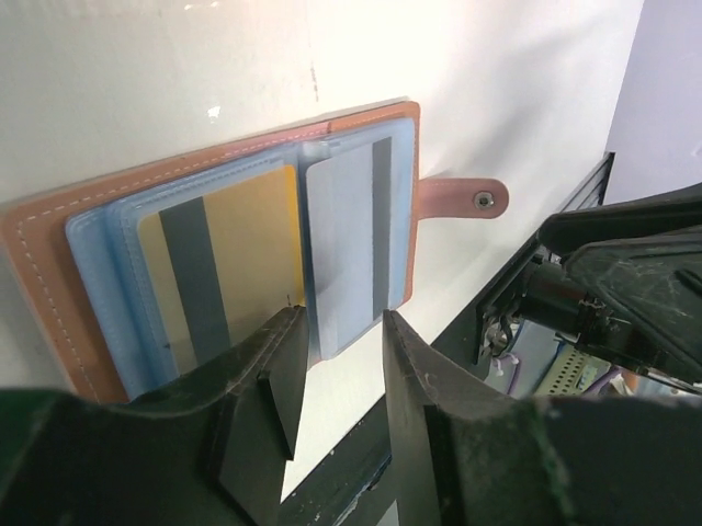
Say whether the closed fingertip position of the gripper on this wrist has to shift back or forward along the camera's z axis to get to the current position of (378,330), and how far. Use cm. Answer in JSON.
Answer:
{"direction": "forward", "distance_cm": 8.9}

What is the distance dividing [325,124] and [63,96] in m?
0.080

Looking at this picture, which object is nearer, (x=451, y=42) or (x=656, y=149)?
(x=451, y=42)

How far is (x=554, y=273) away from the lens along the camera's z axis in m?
0.399

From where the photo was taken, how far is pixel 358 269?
0.182 m

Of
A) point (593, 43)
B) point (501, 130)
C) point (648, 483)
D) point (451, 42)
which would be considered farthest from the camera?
point (593, 43)

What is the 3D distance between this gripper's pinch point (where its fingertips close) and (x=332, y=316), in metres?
0.030

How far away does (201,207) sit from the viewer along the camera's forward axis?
0.112 metres

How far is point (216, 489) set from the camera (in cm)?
6.6

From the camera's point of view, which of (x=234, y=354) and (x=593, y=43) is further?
(x=593, y=43)

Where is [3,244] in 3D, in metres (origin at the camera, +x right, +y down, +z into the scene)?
(-0.072, -0.005, 0.087)

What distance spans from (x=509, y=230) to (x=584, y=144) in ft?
0.618

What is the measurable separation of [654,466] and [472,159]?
24.3cm

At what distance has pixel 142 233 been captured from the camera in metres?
0.101

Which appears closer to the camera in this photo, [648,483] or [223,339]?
[648,483]

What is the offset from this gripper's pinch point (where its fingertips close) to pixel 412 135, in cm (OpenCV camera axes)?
(2.9, -7.3, 3.5)

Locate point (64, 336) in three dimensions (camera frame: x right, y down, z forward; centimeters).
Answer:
(-6.9, 1.7, 10.0)

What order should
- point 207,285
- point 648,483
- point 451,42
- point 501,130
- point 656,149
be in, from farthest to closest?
point 656,149 → point 501,130 → point 451,42 → point 207,285 → point 648,483

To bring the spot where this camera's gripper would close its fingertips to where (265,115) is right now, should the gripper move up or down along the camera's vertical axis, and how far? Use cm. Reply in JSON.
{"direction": "up", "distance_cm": 6.3}

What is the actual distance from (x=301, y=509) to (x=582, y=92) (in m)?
0.411

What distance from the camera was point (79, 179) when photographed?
9.9 cm

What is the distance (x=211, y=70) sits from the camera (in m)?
0.115

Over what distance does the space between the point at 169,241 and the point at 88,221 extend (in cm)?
1.9

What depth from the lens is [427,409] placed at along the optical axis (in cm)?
6.3

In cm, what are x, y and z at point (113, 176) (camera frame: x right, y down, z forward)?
(-5.8, -2.2, 10.2)

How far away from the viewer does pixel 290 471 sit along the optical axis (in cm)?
21.5

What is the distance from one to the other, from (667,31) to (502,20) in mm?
402
